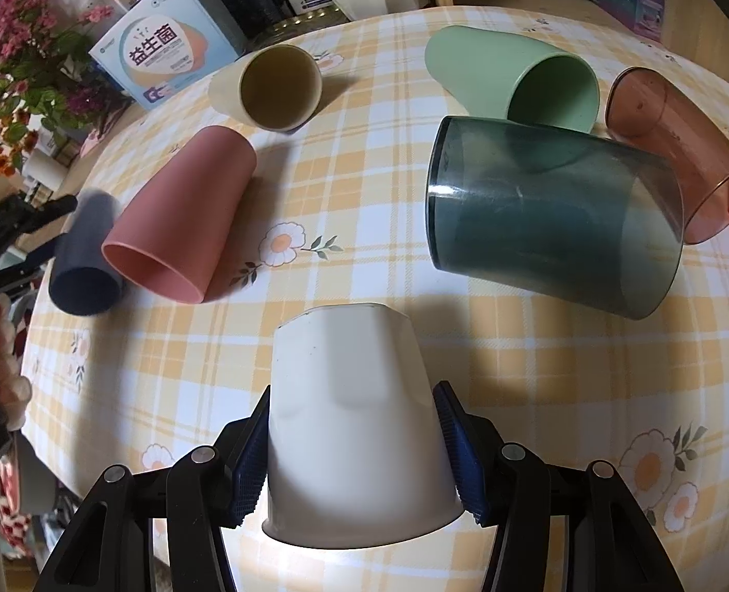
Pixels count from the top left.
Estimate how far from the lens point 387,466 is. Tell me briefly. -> Estimated at 7.0 cm.
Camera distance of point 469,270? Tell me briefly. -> I'd estimate 11.8 cm.
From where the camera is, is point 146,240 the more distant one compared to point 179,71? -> no
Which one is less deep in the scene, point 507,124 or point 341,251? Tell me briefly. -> Should be point 507,124.
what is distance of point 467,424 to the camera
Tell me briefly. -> That's 8.4 cm.
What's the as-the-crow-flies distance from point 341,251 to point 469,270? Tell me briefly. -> About 7.2 cm.
